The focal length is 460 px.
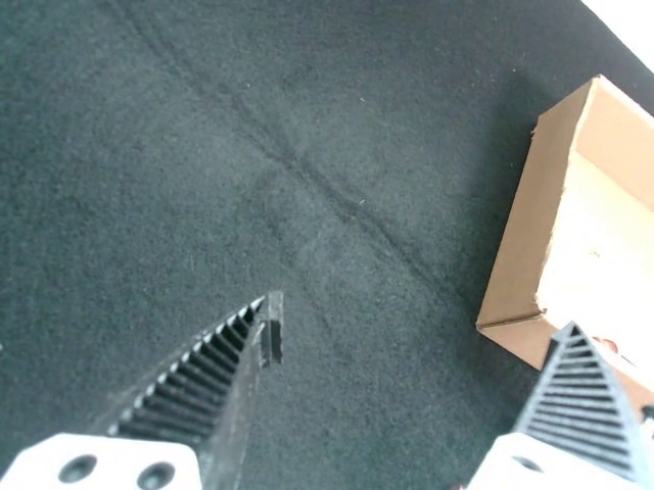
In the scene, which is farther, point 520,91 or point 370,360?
point 520,91

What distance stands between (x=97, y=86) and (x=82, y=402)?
179mm

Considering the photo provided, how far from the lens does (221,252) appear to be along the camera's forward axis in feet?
0.889

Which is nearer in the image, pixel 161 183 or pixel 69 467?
pixel 69 467

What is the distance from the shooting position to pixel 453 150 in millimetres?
359

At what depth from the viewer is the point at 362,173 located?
32.4cm

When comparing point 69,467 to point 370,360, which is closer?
point 69,467

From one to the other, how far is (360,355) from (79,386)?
0.148m

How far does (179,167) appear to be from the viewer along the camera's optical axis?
278 mm

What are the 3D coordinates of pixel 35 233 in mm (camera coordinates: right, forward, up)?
(-150, 237, 4)

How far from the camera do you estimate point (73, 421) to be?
0.214 m

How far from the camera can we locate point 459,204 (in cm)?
34.4

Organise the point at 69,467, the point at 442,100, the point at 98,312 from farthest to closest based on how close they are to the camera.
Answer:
the point at 442,100
the point at 98,312
the point at 69,467

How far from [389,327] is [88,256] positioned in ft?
0.582

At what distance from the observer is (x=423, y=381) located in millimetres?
285

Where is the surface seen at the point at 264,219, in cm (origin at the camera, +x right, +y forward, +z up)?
(-4.1, 28.8, 1.4)

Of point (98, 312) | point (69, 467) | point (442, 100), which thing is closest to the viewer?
point (69, 467)

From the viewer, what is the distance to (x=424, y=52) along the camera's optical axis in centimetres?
38.4

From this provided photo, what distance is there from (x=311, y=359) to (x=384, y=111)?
0.631 ft

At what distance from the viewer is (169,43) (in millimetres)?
303

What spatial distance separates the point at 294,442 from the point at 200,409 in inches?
6.82

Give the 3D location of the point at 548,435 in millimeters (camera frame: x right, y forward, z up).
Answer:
(41, 87, -36)

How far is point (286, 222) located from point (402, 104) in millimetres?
139
